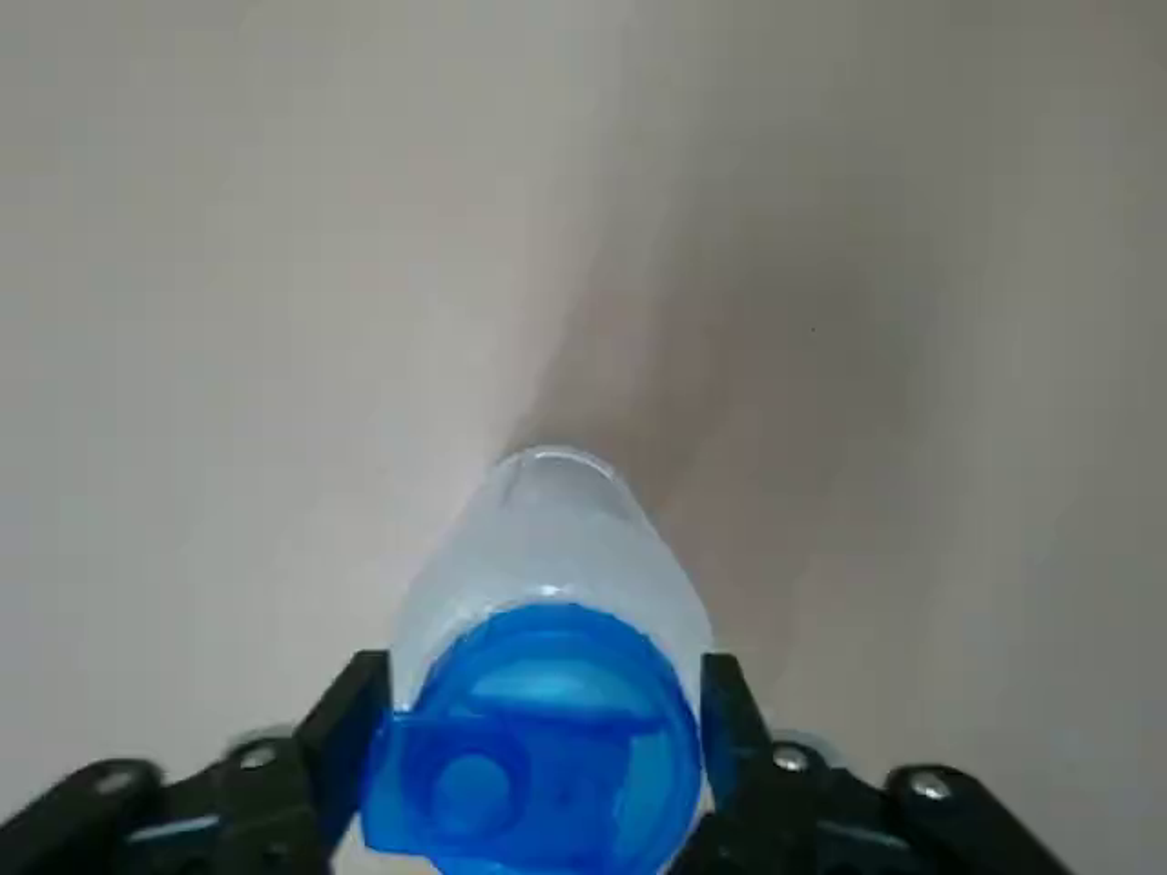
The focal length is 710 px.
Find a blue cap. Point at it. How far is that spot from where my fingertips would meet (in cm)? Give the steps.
Where the fingertips would meet: at (549, 677), depth: about 15.6 cm
Blue cap: at (544, 751), depth: about 12.5 cm
Forward = object depth - fingertip depth = 12.5 - 15.6 = -3.1 cm
Right of the fingertips: about 0.1 cm
Down from the fingertips: about 0.3 cm
Straight-line distance = sqrt(forward^2 + right^2 + down^2) = sqrt((-3.1)^2 + 0.1^2 + 0.3^2) = 3.1 cm
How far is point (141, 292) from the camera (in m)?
0.365
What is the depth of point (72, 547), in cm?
37.5
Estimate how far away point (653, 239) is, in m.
0.369
